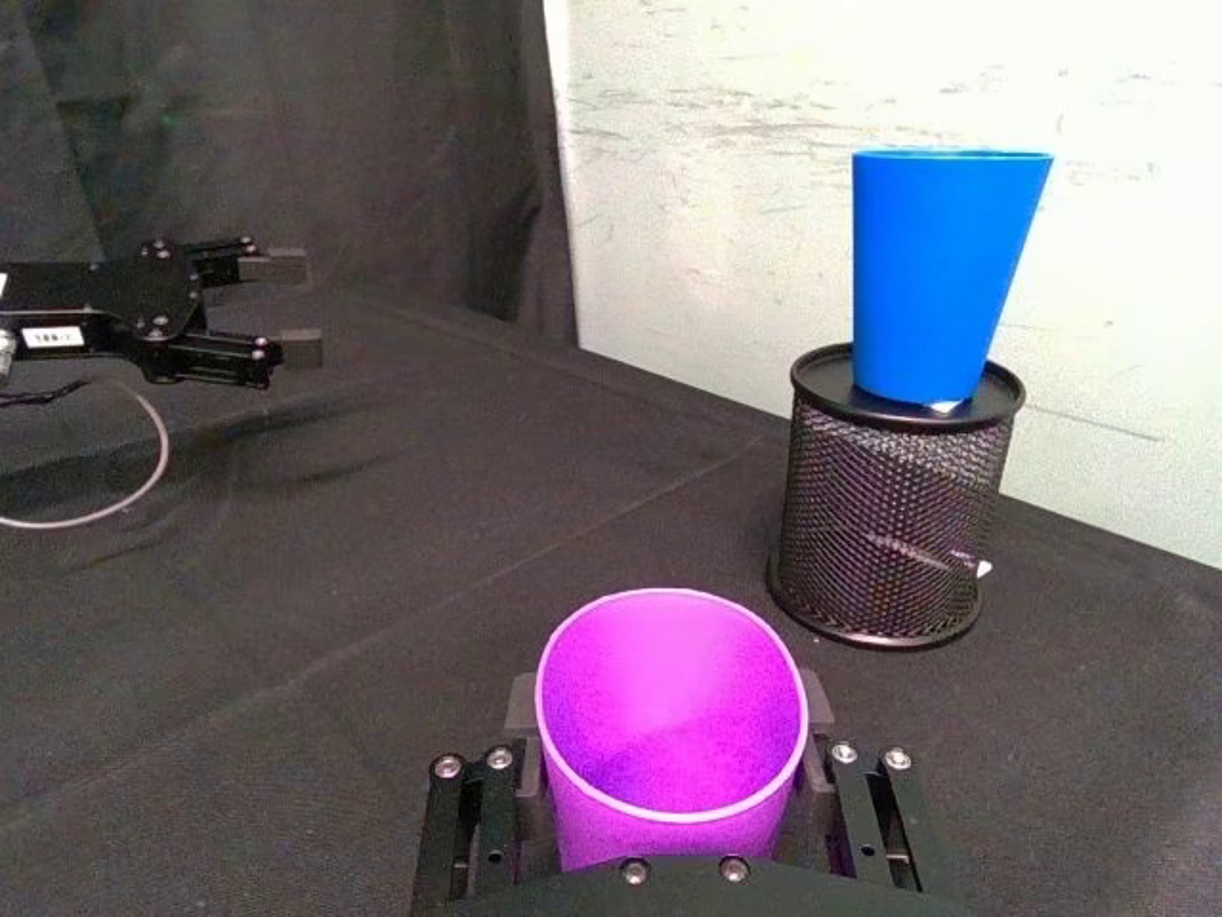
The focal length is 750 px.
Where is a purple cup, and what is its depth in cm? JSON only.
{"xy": [669, 692], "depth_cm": 17.1}
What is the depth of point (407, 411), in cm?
52.2
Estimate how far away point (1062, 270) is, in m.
0.59
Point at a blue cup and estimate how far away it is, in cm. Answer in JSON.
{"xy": [940, 214], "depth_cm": 23.4}
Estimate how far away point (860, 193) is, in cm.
25.5
